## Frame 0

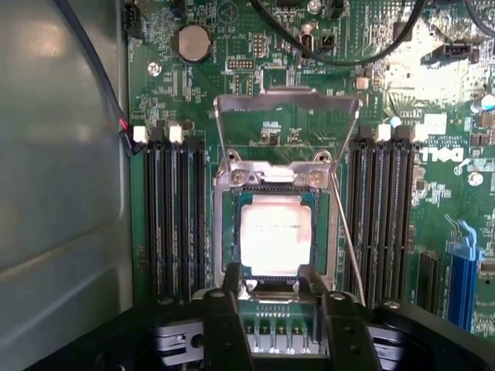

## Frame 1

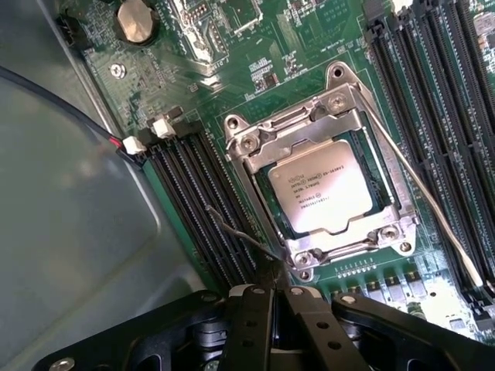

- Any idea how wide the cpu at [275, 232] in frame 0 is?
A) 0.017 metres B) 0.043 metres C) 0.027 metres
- B
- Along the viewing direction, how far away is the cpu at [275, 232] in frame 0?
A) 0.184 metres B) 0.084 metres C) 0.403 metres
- A
